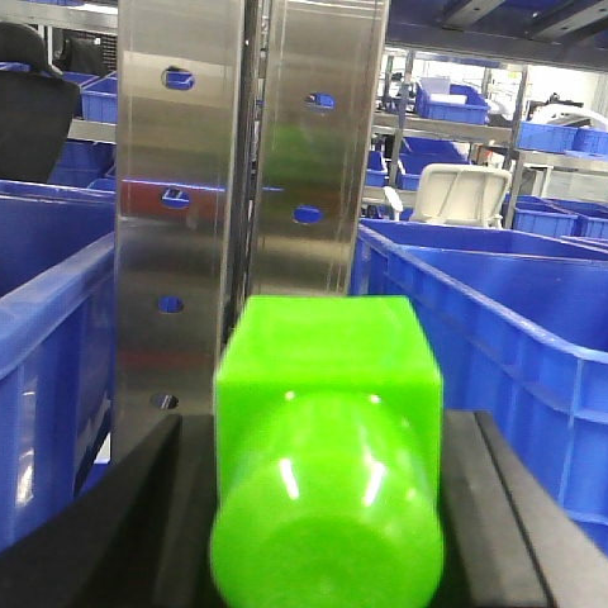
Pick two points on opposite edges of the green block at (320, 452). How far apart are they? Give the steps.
Actual span: about 3.2 cm
Edges: (217, 452), (438, 452)
Span in pixels = 438 - 217 = 221 px
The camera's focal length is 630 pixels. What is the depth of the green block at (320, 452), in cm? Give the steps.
Depth = focal length * actual span / span in pixels = 630 * 3.2 / 221 = 9.1 cm
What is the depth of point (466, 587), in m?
0.072
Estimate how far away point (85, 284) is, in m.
0.296
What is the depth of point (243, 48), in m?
0.259
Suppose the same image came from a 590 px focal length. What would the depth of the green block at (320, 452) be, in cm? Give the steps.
Depth = focal length * actual span / span in pixels = 590 * 3.2 / 221 = 8.5 cm
